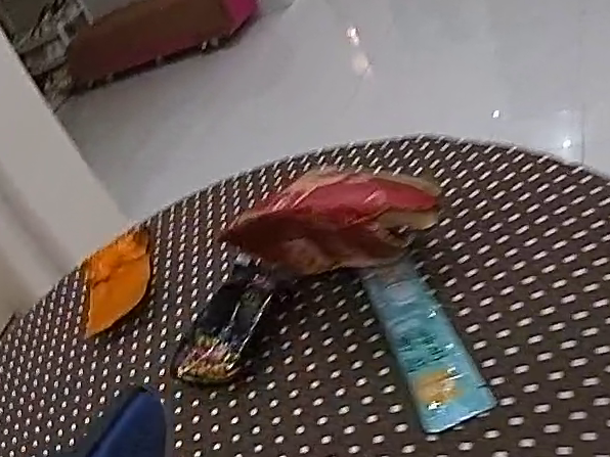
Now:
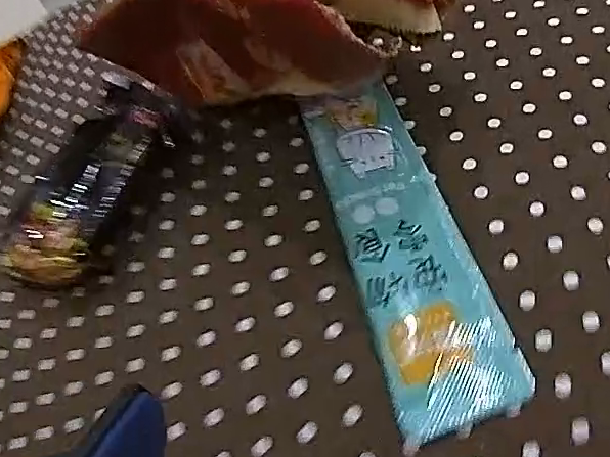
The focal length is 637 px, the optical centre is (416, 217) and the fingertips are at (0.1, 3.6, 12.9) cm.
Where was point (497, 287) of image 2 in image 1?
[479, 357]
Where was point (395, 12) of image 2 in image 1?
[410, 219]
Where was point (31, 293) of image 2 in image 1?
[199, 389]
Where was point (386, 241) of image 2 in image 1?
[413, 340]
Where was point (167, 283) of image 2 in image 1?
[290, 376]
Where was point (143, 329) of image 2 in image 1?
[277, 402]
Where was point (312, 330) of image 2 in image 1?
[377, 391]
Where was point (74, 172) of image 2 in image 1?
[223, 317]
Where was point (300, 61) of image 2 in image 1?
[359, 249]
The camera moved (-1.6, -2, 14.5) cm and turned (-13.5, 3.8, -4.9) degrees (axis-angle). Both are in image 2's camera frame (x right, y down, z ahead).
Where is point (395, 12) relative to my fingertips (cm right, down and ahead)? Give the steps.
Same point in image 1: (410, 219)
Lens distortion: too large to triangulate
Depth by eye ≈ 16.4 cm
Right of the camera ≈ -0.6 cm
Down from the camera ≈ -5.5 cm
From the fingertips = (right, down, depth) - fingertips = (-0.6, -5.5, 16.4) - (0.1, 3.6, 12.9) = (-0.7, -9.1, 3.5) cm
Is that point where the fingertips would close? no
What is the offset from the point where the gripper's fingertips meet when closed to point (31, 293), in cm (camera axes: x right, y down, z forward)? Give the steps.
Same point in image 1: (199, 389)
Lens distortion: too large to triangulate
Depth by eye ≈ 19.0 cm
Right of the camera ≈ -13.3 cm
Down from the camera ≈ 2.7 cm
From the fingertips = (right, down, depth) - fingertips = (-13.3, 2.7, 19.0) - (0.1, 3.6, 12.9) = (-13.4, -0.9, 6.1) cm
Is that point where the fingertips would close? no
